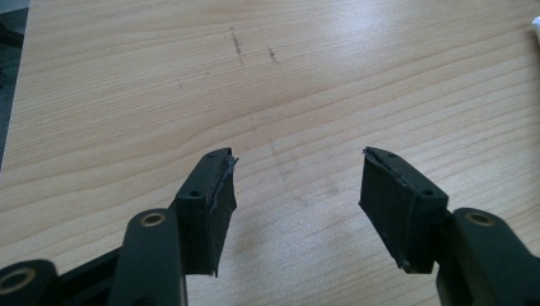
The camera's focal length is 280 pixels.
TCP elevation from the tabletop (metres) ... 0.033
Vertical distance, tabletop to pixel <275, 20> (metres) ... 0.000
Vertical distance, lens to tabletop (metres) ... 0.132
